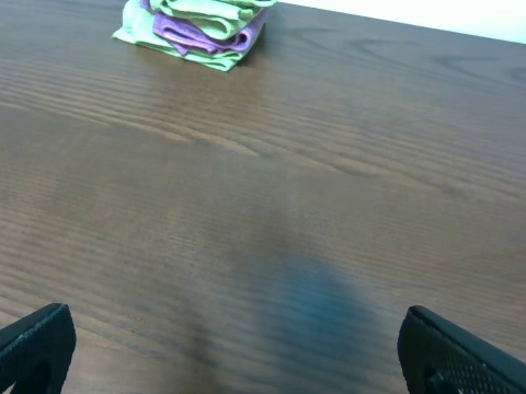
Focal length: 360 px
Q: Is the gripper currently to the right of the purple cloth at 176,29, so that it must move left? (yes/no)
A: yes
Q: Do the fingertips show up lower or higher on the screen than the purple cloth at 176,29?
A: lower
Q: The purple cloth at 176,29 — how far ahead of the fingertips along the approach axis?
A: about 33.9 cm
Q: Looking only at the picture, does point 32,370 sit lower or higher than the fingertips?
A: lower
